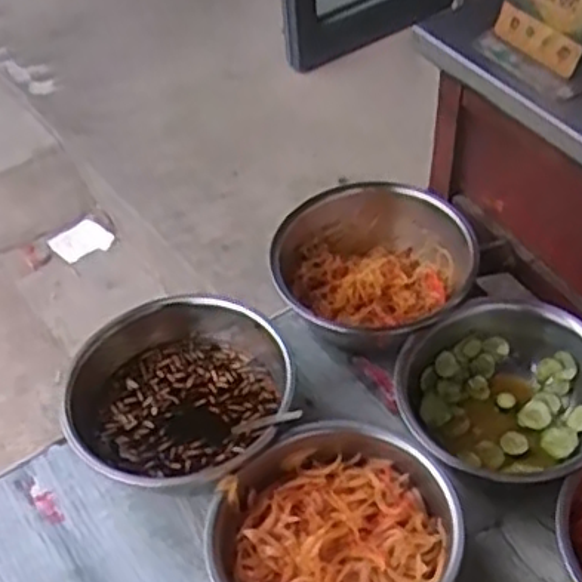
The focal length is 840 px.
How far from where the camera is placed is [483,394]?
0.822 meters

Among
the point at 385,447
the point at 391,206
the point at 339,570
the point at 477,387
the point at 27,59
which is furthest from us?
the point at 27,59

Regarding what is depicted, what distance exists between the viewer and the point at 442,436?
79.1 cm

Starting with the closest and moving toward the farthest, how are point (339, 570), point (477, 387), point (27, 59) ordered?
point (339, 570)
point (477, 387)
point (27, 59)

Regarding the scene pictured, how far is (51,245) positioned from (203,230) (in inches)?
15.99

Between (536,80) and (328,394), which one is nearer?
(536,80)

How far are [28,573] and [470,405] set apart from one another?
17.33 inches

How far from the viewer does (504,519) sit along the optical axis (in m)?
0.737

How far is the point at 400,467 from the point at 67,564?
0.315 m

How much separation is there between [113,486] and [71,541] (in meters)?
0.061

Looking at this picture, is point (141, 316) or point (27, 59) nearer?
point (141, 316)

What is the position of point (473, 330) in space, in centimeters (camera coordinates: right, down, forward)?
(18.2, 4.0, 82.6)

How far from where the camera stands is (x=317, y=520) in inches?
27.77

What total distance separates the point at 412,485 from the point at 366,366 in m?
0.170

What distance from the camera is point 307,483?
0.733 metres

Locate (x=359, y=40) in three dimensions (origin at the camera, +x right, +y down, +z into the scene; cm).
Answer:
(17.4, -61.1, 215.3)

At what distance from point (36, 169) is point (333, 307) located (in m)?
1.291

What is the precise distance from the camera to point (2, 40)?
6.892ft

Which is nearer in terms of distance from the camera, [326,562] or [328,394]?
[326,562]

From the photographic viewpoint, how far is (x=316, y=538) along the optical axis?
688 millimetres

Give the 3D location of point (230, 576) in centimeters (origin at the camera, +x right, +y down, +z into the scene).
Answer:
(-5.1, 23.7, 67.8)

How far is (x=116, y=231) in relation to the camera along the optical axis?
6.525 feet

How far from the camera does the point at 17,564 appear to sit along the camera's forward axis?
29.52 inches
